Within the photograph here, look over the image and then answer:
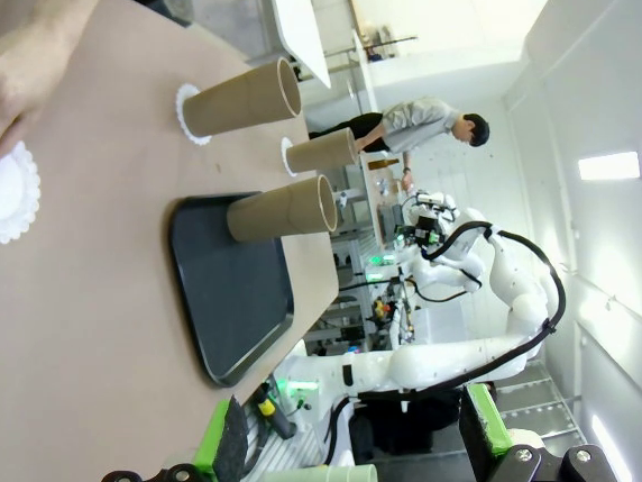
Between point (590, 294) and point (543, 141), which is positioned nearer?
point (590, 294)

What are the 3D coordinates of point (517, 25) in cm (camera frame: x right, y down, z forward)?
(234.3, -261.6, 404.7)

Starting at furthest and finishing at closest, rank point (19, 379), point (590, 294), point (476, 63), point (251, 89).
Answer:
point (476, 63)
point (590, 294)
point (251, 89)
point (19, 379)

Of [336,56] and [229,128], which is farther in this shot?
[336,56]

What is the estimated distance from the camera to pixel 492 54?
357.8cm

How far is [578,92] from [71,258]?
3.82 m

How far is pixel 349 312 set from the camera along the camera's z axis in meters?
2.79

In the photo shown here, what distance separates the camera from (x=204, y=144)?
0.61 metres

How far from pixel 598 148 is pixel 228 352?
3.46m

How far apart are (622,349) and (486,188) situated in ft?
9.46

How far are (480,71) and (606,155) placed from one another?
1.68 m

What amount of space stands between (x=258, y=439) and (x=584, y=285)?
3.77 meters

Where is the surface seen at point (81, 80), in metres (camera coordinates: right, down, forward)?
(-0.258, -0.174, 0.364)

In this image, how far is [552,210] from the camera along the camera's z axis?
4087 millimetres

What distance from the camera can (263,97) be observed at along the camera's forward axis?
0.51 metres

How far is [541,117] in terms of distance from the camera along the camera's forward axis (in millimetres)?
3896

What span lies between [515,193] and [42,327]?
547.4 centimetres

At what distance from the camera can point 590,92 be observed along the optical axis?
2705mm

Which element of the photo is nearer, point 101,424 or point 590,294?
point 101,424

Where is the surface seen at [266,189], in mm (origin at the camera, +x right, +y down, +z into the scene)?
(-110, -104, 818)

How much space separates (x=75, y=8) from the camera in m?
0.26

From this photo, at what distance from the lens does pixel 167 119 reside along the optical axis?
1.697ft

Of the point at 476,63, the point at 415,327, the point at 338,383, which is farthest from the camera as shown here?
the point at 476,63
